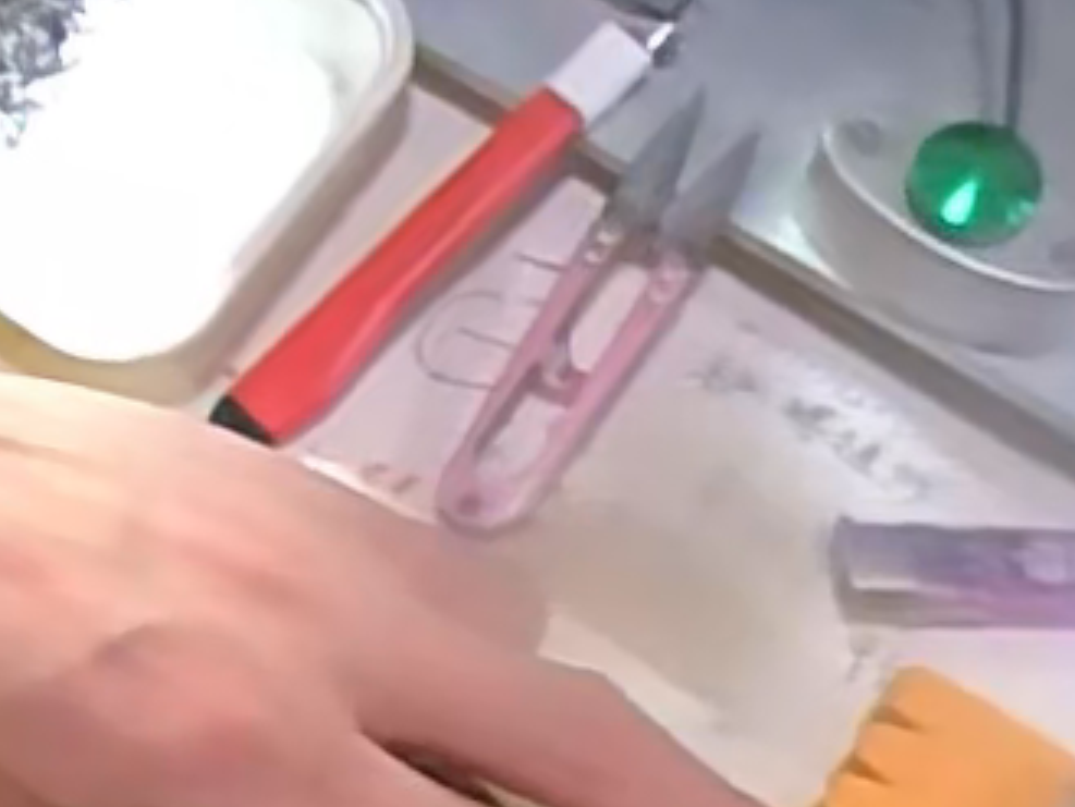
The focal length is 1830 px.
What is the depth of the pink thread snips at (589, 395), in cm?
37.8
